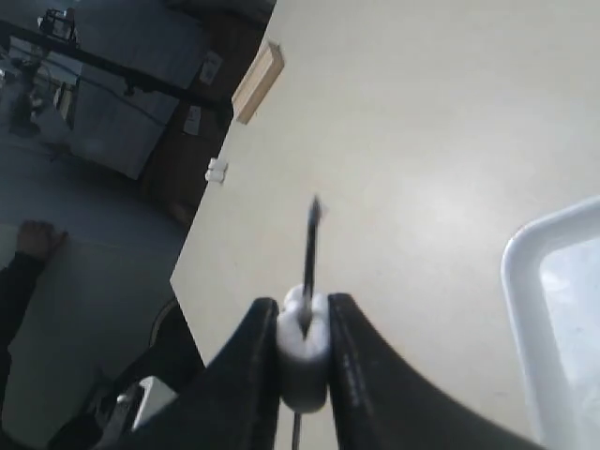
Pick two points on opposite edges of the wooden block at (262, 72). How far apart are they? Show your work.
Physical size ≈ 12.1 cm
Edges: (236, 119), (278, 46)
Apparent size = √((278 - 236)² + (119 - 46)²) = 84 px
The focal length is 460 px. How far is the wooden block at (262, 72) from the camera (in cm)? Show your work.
Depth = focal length × physical size / apparent size = 460 × 12.1 / 84 = 66.3 cm
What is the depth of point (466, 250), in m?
0.315
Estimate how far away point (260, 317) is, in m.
0.103
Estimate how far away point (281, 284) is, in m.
0.504
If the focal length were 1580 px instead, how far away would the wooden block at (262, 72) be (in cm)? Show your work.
Depth = focal length × physical size / apparent size = 1580 × 12.1 / 84 = 227.6 cm
